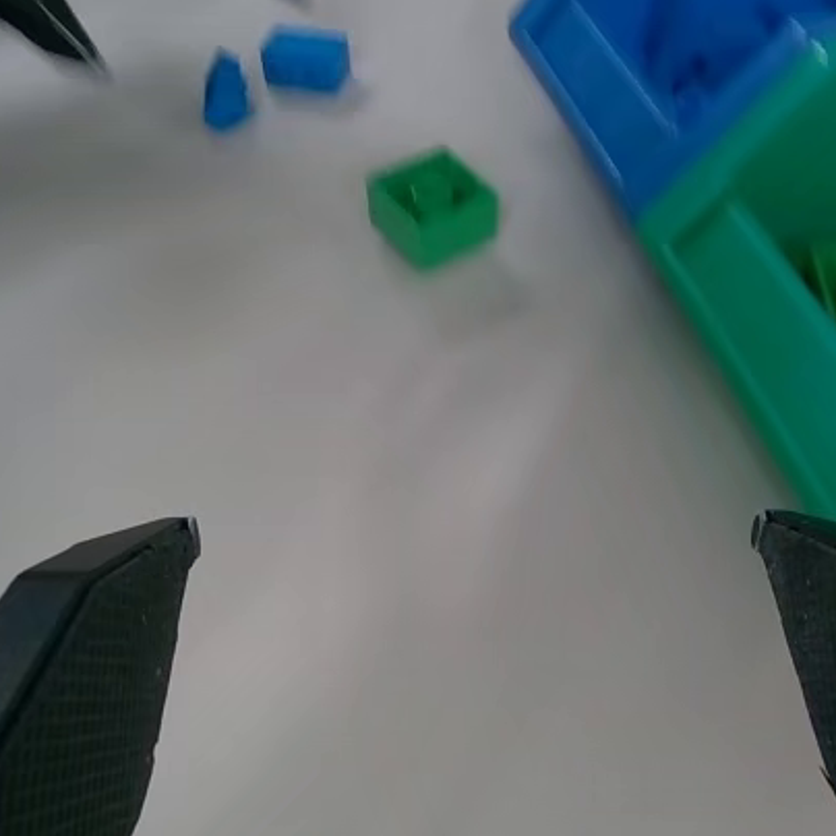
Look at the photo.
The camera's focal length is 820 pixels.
### Before I pick it up, is the green block at pixel column 433, row 205 wider than 9 centimetres? Reply YES or NO.
NO

### Depth reading at the smaller blue block at pixel column 226, row 83?
It's 30.6 centimetres away.

### Depth to the green block at pixel column 433, row 205, please.
It's roughly 26.4 centimetres from the lens.

